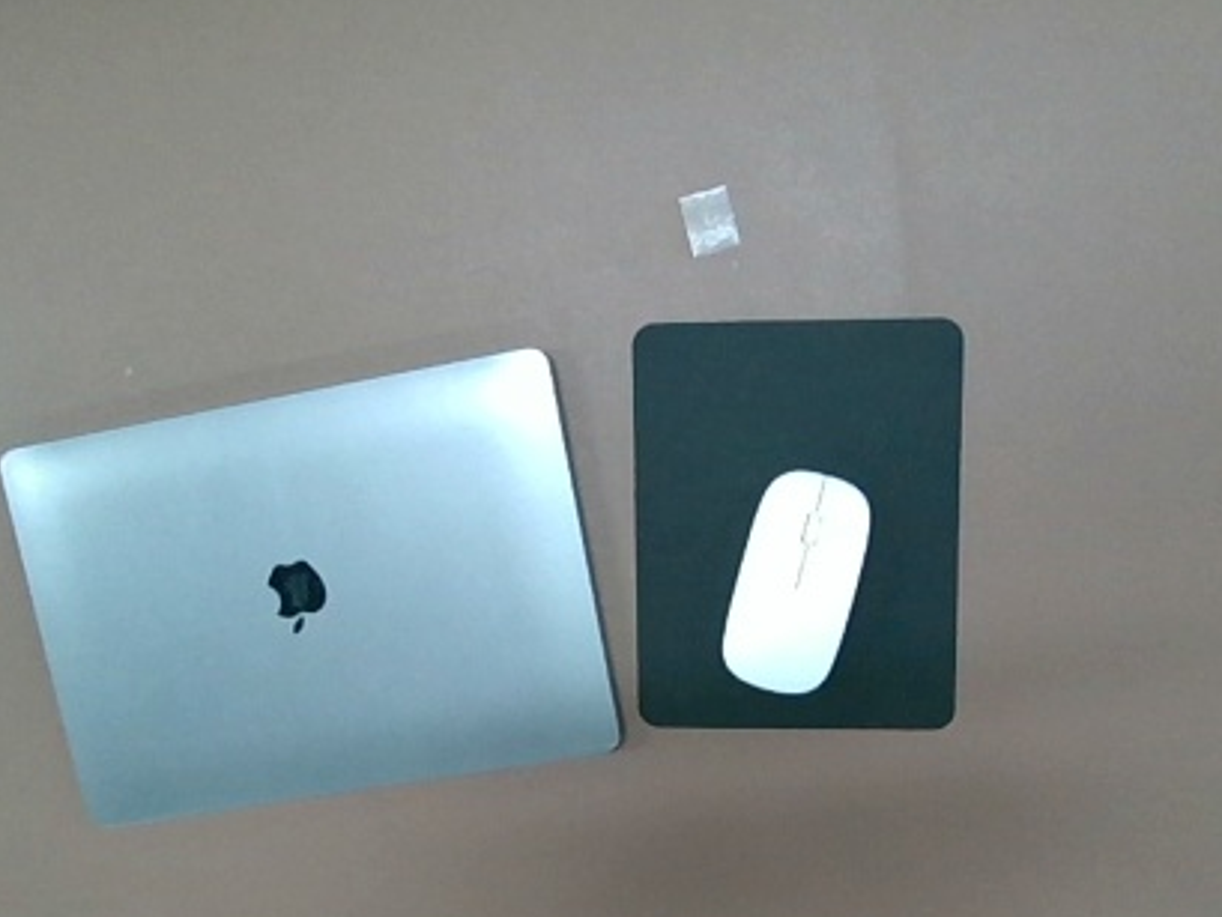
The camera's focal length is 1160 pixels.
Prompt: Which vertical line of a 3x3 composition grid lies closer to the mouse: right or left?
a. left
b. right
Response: b

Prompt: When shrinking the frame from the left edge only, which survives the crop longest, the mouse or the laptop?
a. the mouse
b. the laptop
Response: a

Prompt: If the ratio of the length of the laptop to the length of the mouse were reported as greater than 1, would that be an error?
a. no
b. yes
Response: a

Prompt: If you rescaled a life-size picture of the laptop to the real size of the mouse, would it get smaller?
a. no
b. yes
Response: b

